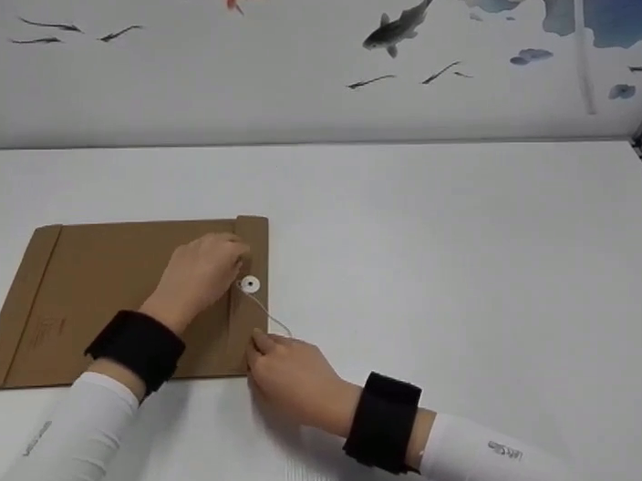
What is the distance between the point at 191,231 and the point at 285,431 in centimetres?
30.8

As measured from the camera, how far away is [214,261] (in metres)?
0.539

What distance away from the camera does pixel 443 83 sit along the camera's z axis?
0.794 metres

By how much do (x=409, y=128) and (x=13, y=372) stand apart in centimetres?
67.7

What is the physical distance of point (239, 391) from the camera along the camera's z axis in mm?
562

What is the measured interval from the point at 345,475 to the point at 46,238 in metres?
0.509

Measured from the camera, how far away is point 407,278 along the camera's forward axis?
2.154 feet

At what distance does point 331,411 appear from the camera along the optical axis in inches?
17.70

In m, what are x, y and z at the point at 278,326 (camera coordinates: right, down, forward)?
(-0.053, 0.107, 0.614)

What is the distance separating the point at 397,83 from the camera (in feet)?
2.586

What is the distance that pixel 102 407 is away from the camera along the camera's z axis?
1.321 ft

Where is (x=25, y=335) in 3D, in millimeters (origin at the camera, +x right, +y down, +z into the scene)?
(-356, 113, 594)

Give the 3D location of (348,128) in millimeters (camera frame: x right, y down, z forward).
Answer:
(48, -195, 837)

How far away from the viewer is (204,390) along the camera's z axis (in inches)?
22.18

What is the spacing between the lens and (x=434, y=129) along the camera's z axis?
2.805 ft
